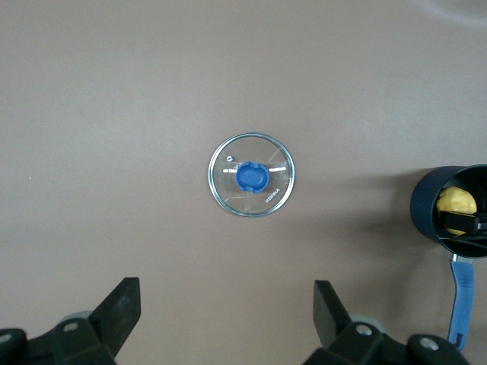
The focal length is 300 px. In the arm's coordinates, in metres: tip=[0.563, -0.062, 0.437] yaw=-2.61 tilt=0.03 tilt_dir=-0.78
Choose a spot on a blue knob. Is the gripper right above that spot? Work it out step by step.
Blue knob: at (253, 175)
Going straight down, the gripper lands at: (242, 202)
Error right in the image ~ 0.021 m
Error up in the image ~ 0.057 m
Image right, in the arm's axes = (cos(yaw), sin(yaw)) = (cos(-2.61), sin(-2.61)) = (-0.862, -0.507)
Image up, in the arm's axes = (-sin(yaw), cos(yaw)) = (0.507, -0.862)
Move = error right * image right + error up * image up = 0.021 * (-0.862, -0.507) + 0.057 * (0.507, -0.862) = (0.011, -0.060) m
Goal = tip + move = (0.563, -0.062) + (0.011, -0.060) = (0.574, -0.122) m
Length of the move = sqrt(0.011**2 + (-0.060)**2) = 0.061 m
Lined up (within 0.02 m)? 0.061 >= 0.02, so no
